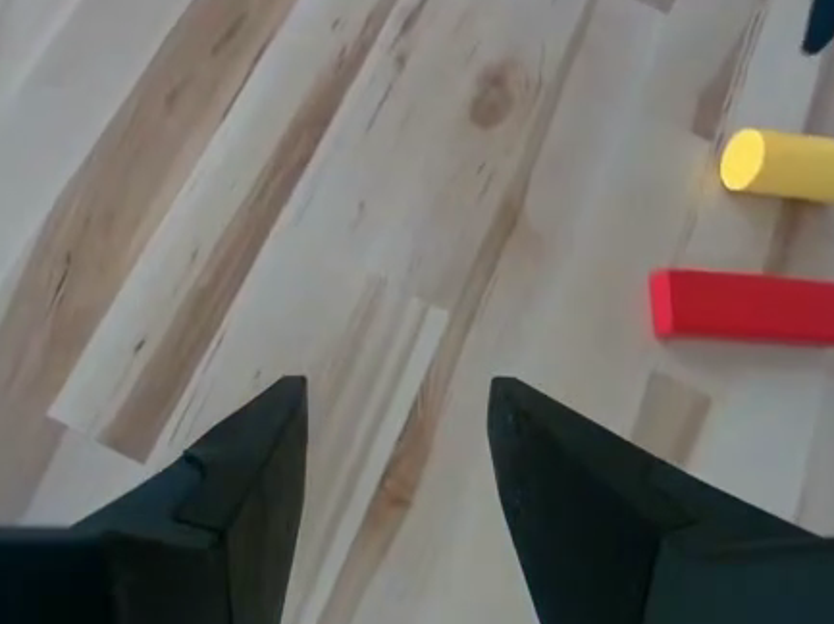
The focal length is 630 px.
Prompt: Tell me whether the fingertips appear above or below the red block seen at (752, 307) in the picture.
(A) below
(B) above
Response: A

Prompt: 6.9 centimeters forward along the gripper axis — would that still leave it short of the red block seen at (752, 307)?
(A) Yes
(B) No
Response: A

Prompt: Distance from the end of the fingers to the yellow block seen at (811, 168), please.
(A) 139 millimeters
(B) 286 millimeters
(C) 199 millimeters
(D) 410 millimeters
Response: B

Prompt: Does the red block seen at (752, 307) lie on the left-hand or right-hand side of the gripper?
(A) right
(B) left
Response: A

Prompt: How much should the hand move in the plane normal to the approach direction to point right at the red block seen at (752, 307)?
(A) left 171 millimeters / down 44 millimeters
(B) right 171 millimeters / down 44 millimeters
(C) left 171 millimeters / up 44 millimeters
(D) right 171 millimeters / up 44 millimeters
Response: B

